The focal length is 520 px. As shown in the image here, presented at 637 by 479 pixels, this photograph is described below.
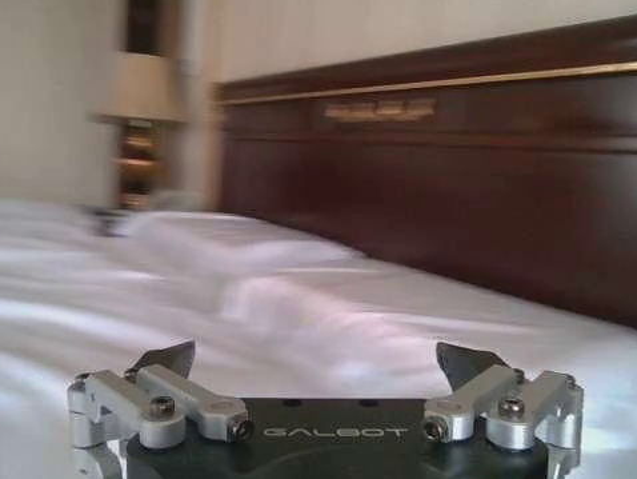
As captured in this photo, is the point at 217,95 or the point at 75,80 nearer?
the point at 217,95

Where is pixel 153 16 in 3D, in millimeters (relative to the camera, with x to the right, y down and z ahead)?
(-994, -1344, 3074)

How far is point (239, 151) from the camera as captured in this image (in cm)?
199.0

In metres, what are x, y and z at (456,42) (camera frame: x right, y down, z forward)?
(0.319, -0.459, 1.222)

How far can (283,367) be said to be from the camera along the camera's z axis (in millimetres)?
830

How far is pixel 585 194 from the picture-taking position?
0.964m

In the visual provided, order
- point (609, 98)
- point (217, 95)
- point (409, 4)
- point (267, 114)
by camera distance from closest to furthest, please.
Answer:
point (609, 98), point (409, 4), point (267, 114), point (217, 95)

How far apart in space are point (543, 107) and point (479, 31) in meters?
0.267

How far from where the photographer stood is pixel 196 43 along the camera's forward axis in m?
2.389

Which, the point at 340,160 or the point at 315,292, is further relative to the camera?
the point at 340,160

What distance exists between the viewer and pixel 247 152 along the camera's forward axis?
1.943 meters

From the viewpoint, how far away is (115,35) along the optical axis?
3.373 metres

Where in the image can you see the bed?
[33,311]

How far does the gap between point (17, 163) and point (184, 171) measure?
1.408 m

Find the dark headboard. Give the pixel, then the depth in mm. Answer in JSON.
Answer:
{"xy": [472, 164], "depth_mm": 1156}

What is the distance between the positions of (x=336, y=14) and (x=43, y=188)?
8.291 ft

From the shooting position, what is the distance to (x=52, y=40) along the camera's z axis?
10.372ft

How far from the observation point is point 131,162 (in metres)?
2.347

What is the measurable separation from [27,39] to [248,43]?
1.920 meters
